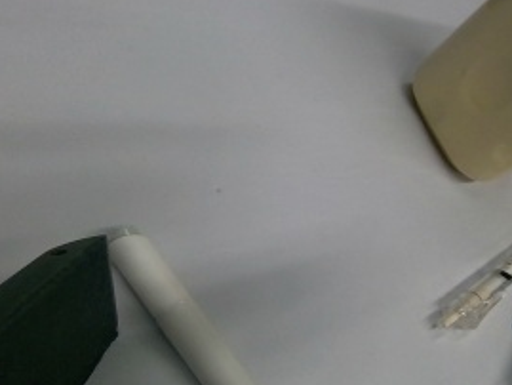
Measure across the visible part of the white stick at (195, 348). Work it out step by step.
Physical size: about 1.3 cm
Opposite edges: (182, 359), (217, 333)
Size in the image = sqrt((217 - 182)^2 + (359 - 333)^2) = 44 px
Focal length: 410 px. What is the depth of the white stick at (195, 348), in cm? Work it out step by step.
Depth = focal length * physical size / size in the image = 410 * 1.3 / 44 = 12.1 cm
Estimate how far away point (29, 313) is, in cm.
6.1
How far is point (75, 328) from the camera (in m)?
0.072
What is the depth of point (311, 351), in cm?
15.7
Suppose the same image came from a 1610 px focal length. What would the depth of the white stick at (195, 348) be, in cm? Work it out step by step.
Depth = focal length * physical size / size in the image = 1610 * 1.3 / 44 = 47.6 cm
